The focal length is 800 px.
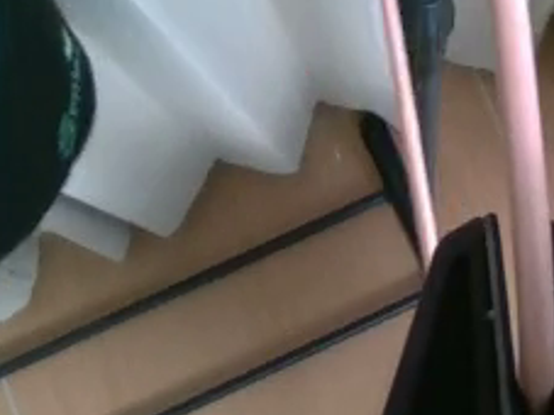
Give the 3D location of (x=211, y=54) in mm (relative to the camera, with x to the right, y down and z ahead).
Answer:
(-57, -142, 804)

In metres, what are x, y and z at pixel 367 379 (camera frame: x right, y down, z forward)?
(0.135, 0.261, 1.200)

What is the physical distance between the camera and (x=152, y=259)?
50.56 inches

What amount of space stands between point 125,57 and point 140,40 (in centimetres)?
7.8

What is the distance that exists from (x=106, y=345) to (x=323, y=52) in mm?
563

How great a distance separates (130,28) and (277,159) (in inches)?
17.43

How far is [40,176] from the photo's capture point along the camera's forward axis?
612mm

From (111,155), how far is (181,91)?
12.5 centimetres

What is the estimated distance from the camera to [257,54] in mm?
913

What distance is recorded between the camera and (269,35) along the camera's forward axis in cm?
92.7

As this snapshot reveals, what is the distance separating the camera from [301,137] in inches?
47.24

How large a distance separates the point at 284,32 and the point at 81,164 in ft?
0.880

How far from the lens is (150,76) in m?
0.887

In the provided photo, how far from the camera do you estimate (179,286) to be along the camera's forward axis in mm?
1260

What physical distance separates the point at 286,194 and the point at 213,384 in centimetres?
31.0

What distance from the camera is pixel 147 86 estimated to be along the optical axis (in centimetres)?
92.7

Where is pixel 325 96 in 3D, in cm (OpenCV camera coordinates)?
(7.6, -16.3, 122.3)

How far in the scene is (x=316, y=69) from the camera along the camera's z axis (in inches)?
43.95
